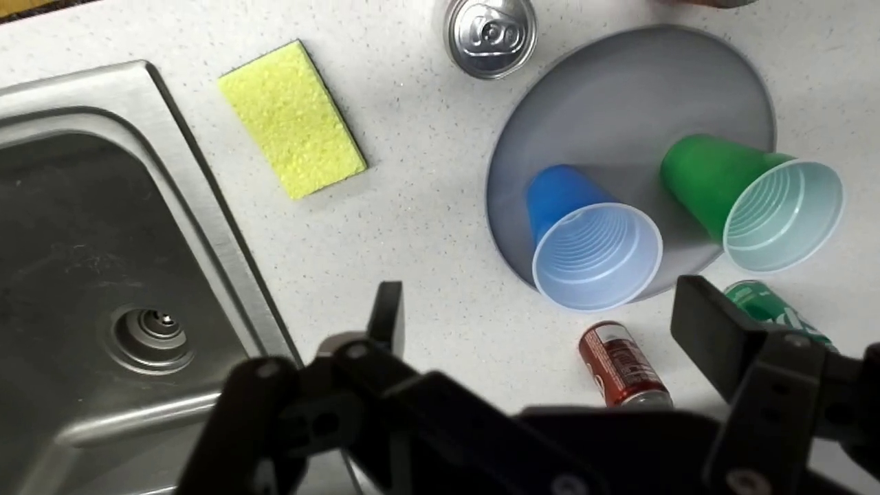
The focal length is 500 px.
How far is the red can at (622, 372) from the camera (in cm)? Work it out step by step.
Real size ≈ 5.6 cm
Edges: (600, 387), (646, 357)
Size in the image = √((646 - 600)² + (387 - 357)²) = 55 px
Depth = focal length · real size / size in the image = 500 · 5.6 / 55 = 50.9 cm
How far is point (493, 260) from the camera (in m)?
0.491
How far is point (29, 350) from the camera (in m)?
0.589
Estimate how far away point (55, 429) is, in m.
0.656
